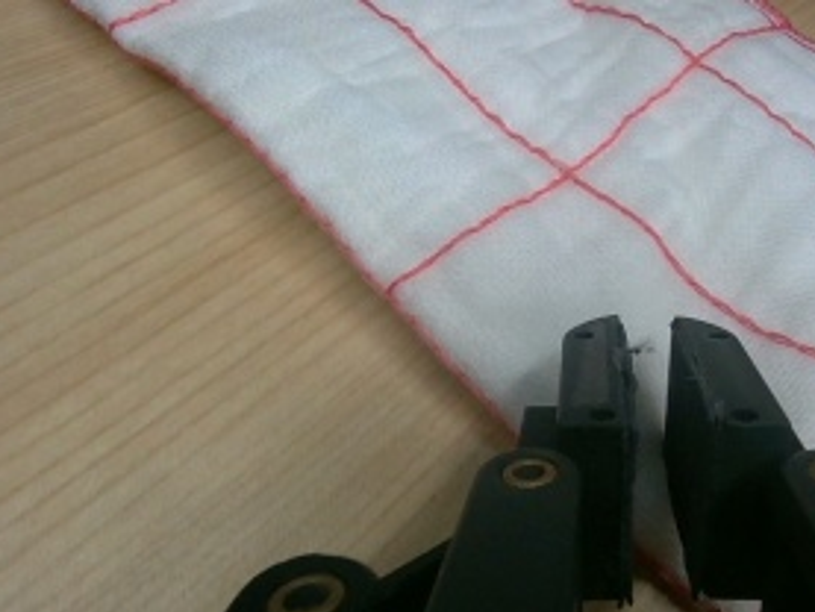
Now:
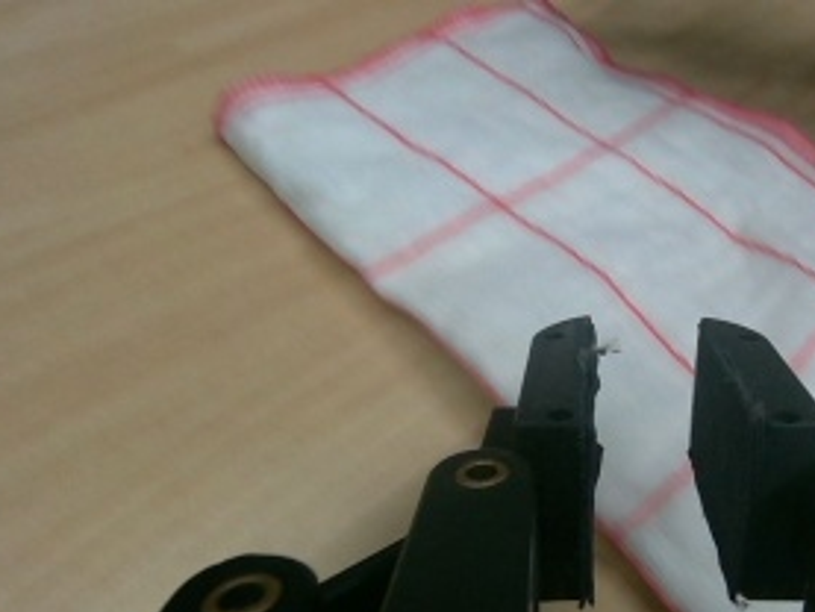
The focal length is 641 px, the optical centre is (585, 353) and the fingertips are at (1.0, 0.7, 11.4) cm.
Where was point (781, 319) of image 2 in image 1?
[614, 77]
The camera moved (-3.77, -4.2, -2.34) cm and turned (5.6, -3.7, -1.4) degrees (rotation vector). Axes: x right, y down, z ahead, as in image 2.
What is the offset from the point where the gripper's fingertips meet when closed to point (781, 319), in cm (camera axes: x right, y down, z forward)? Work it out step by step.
In image 1: (614, 77)
Lens distortion: small
Without the rotation = (614, 77) rotated by (-5.6, 3.7, 1.4) degrees = (660, 149)
Disparity in y = 149 - 319 = -170 px
Pixels from centre = 149 - 353 = -204 px
Depth = (focal length * move down - pixels from centre * move ahead) / disparity = (641 * (-4.2) - (-204) * (-2.34)) / (-170) = (-2692.2 - 477.36) / (-170) = -3169.56 / (-170) = 18.6 cm
Right of the camera = (x - centre x) * depth / focal length = (781 - 585) * 18.6 / 641 = 5.7 cm
Down from the camera = (y - centre y) * depth / focal length = (319 - 353) * 18.6 / 641 = -1.0 cm
Offset = (right, down, depth) - fingertips = (5.7, -1.0, 18.6) - (1.0, 0.7, 11.4) = (4.7, -1.7, 7.2) cm
Would closing now pinch that exact spot? no
